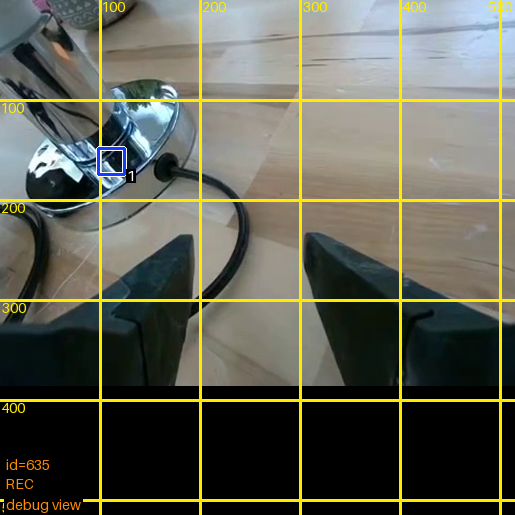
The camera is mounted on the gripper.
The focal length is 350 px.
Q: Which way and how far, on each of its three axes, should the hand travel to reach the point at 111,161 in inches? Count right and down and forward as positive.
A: (-3, +0, +3)
